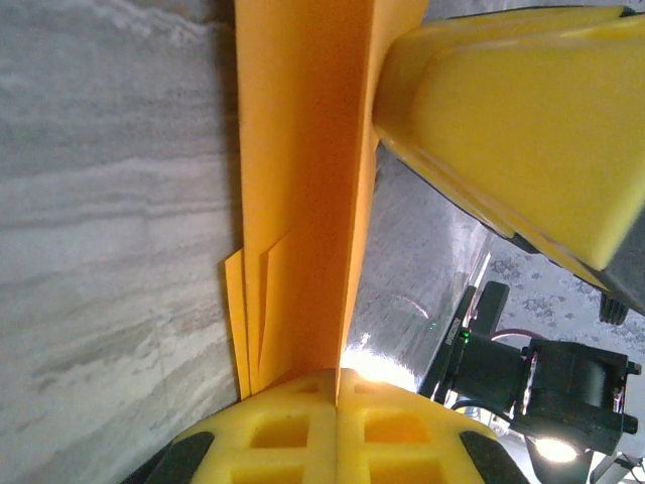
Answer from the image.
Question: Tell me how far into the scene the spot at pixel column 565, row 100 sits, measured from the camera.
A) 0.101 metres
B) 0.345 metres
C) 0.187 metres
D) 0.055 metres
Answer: D

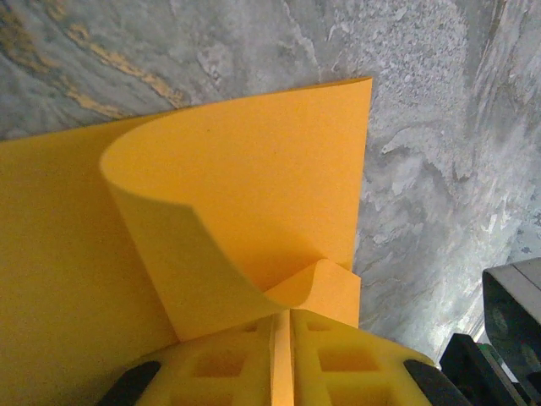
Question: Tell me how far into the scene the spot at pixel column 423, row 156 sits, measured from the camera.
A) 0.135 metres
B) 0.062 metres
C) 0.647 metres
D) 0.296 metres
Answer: A

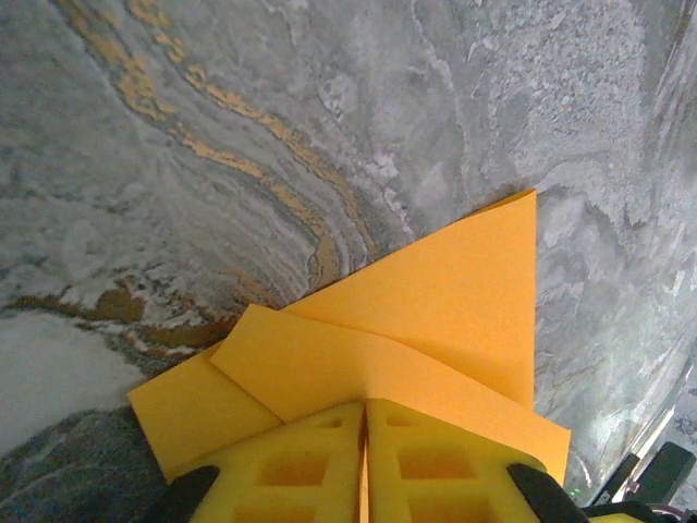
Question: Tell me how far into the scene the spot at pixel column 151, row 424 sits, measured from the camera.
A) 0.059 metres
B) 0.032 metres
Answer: A

